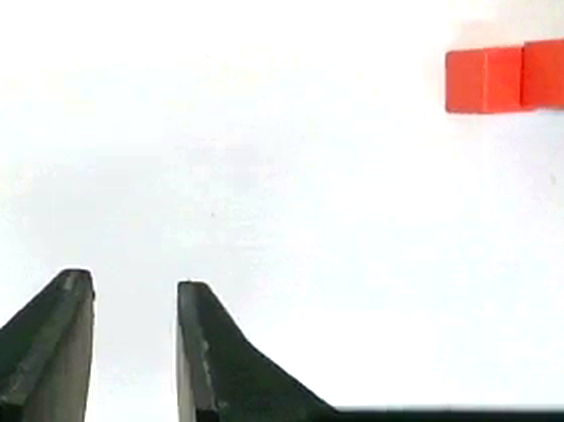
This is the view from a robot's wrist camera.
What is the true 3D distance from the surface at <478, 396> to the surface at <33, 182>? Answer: 10.1 in
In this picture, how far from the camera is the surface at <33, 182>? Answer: 12.8 in
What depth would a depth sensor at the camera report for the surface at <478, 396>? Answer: 17.0 in
